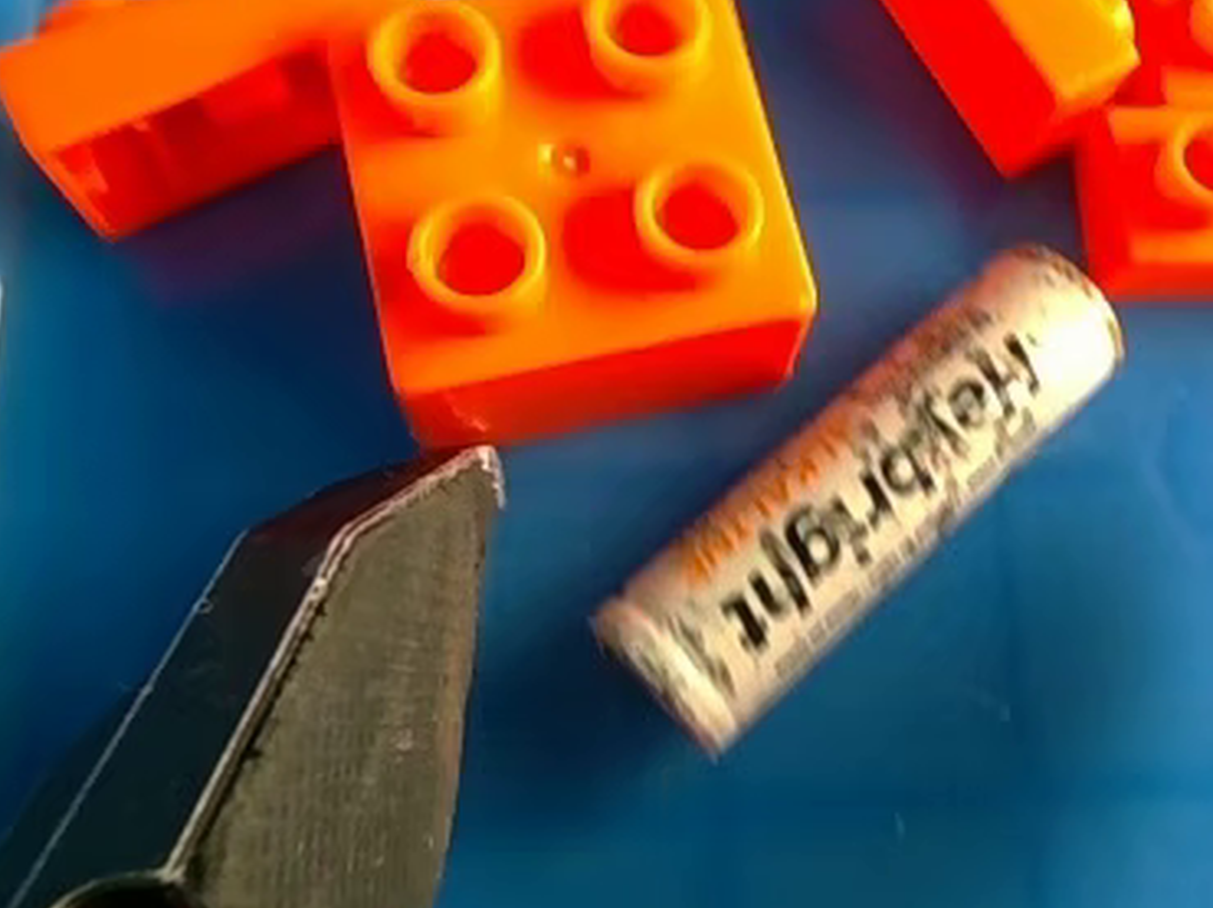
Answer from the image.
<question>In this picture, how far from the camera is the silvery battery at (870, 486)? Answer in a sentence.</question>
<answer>Measured from the camera, the silvery battery at (870, 486) is 0.10 m away.</answer>
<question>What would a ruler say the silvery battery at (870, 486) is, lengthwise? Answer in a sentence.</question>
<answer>The span of the silvery battery at (870, 486) along its longest direction is 0.05 m.</answer>
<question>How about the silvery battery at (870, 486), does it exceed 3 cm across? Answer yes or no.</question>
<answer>No.</answer>
